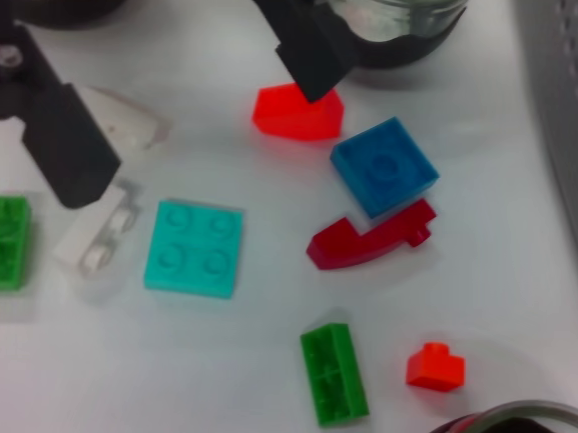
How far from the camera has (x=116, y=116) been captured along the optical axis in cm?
24.0

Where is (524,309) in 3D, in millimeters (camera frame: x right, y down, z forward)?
(93, 37, 242)

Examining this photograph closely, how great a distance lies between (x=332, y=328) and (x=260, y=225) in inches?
2.07

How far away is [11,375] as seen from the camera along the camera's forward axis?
0.668 feet

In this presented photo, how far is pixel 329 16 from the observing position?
17.7 cm

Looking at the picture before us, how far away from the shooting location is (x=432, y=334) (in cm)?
23.2

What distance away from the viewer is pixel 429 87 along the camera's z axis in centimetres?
28.0

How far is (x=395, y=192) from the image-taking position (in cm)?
24.1

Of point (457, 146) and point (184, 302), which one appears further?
point (457, 146)

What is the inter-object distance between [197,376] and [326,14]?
0.418ft

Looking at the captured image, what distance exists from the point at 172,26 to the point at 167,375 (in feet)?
0.50

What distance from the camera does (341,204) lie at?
0.25 meters

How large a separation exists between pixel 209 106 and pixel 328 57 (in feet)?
0.31

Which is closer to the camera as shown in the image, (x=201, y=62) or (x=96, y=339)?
(x=96, y=339)

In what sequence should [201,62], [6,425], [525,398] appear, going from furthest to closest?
1. [201,62]
2. [525,398]
3. [6,425]

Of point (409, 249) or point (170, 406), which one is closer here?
point (170, 406)

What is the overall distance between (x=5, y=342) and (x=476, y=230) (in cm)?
18.4

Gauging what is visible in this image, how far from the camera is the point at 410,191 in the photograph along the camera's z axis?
242mm

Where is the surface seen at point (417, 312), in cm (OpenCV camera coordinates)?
(5.0, 3.7, 23.4)

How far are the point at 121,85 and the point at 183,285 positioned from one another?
9.5 centimetres

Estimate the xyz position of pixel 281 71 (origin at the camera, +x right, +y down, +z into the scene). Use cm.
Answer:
(-0.3, -6.5, 27.2)

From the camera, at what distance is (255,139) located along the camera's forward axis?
0.838 ft

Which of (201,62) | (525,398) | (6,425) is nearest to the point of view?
(6,425)
